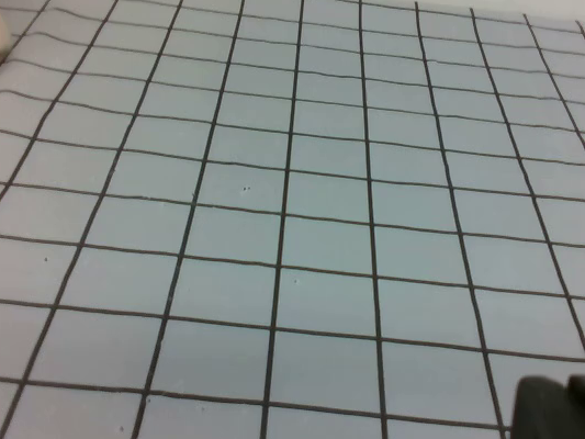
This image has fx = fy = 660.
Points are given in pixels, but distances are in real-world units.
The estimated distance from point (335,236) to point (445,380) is 3.9 inches.
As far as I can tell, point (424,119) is 18.2 inches from the camera.
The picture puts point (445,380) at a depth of 11.7 inches.
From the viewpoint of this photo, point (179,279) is 12.7 inches away.
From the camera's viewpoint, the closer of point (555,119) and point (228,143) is point (228,143).
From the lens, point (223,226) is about 14.0 inches away.
